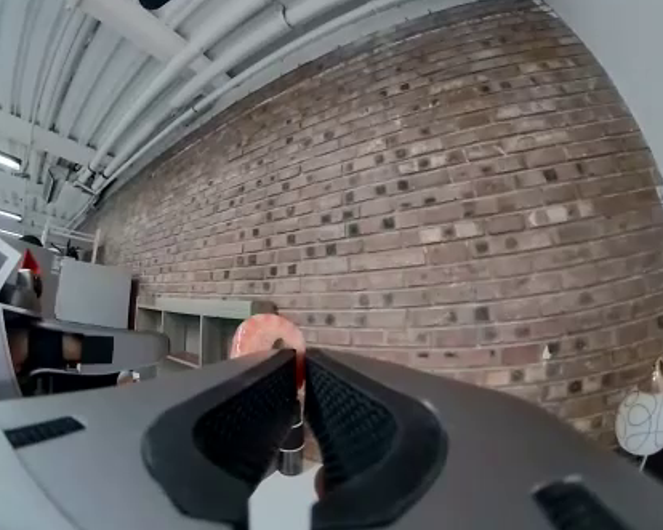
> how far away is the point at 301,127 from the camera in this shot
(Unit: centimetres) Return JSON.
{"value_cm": 95.6}
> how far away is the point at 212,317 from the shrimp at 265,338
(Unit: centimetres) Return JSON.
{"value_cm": 90.5}
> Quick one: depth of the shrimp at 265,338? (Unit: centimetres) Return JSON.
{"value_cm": 11.9}
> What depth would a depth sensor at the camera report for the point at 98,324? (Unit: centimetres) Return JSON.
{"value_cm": 111.7}
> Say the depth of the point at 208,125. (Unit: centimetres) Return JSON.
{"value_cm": 130.9}
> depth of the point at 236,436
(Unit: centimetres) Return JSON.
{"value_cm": 6.9}
